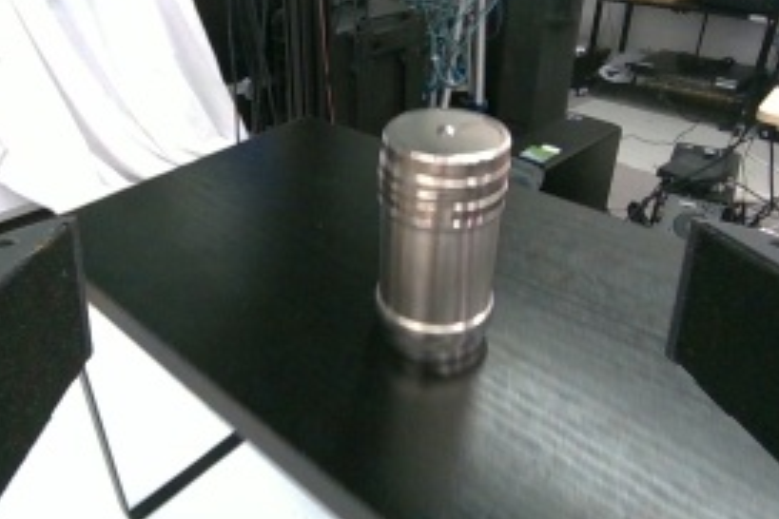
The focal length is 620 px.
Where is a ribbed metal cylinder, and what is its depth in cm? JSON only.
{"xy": [443, 238], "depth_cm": 19.3}
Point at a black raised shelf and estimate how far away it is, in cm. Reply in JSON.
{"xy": [286, 249], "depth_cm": 28.4}
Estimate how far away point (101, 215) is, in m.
0.318
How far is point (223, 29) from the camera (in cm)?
207.3
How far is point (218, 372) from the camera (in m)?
0.218
